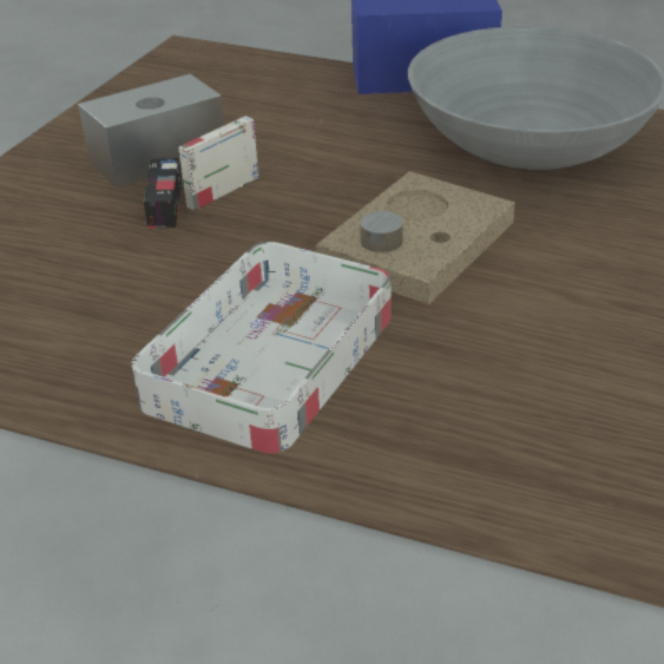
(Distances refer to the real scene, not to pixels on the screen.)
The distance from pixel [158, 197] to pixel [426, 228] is 15.7 cm.
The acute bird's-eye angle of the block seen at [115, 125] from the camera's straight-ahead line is 58 degrees.
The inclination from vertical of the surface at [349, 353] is 0 degrees.
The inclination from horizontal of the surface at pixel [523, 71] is 50 degrees.
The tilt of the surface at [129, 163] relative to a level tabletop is 90 degrees.
